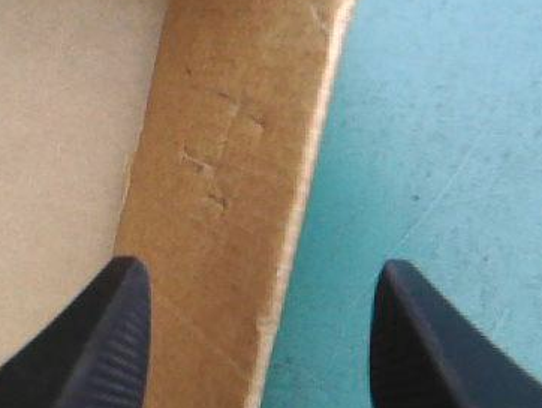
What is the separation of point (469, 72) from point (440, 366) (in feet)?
0.601

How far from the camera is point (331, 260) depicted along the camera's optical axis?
0.265 metres

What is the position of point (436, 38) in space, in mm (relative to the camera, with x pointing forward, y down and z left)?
(254, -57, -57)

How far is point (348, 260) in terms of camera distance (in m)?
0.265

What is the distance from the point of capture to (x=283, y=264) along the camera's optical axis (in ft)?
0.526

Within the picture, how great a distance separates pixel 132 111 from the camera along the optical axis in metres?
0.261

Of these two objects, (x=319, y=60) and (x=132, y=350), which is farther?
(x=319, y=60)

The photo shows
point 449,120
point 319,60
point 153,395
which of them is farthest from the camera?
point 449,120

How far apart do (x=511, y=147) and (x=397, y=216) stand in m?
0.045

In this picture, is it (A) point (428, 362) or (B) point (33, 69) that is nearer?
(A) point (428, 362)

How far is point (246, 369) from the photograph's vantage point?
0.539 feet

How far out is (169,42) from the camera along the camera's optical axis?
0.243 meters

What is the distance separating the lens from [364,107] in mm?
258

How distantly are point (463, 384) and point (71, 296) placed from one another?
0.677ft

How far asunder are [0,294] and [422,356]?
0.693ft

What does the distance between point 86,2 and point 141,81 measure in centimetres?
3.5

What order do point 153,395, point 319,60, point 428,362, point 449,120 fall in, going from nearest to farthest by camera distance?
point 428,362, point 319,60, point 153,395, point 449,120

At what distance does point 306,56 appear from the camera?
6.32 inches

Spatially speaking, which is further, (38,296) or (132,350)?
(38,296)

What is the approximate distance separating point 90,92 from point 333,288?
0.364 ft

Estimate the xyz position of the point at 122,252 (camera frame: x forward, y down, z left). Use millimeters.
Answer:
(254, 16, 51)

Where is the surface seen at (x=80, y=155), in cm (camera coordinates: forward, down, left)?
(26.4, -1.7, 6.9)

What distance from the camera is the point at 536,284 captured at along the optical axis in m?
0.262
